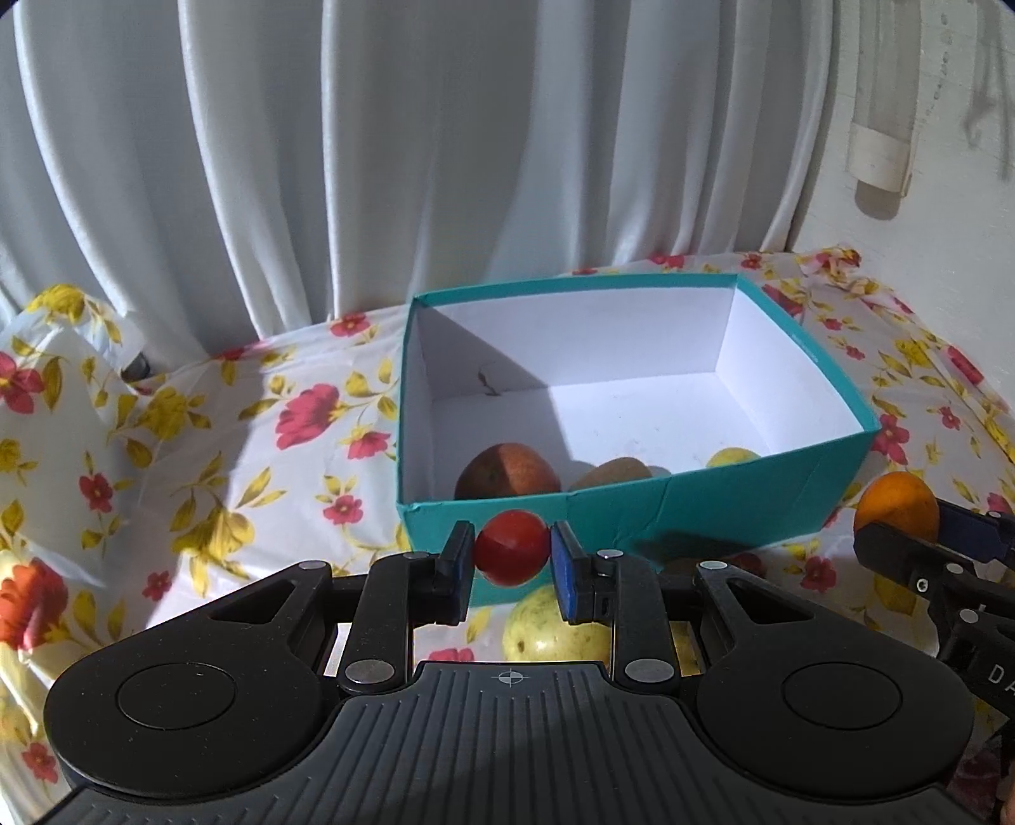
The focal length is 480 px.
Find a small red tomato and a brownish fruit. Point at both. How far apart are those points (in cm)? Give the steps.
Small red tomato: at (512, 545), depth ≈ 13.3 cm
Brownish fruit: at (502, 471), depth ≈ 29.4 cm
Offset in the image plane ≈ 0.6 cm
Depth offset = 29.4 - 13.3 = 16.1 cm
Straight-line distance = √(offset in the image plane² + depth offset²) = √(0.6² + 16.1²) = 16.1 cm
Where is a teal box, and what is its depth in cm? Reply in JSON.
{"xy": [667, 370], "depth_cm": 44.1}
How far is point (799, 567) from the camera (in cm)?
28.1
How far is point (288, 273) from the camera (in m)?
0.46
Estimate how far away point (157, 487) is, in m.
0.36
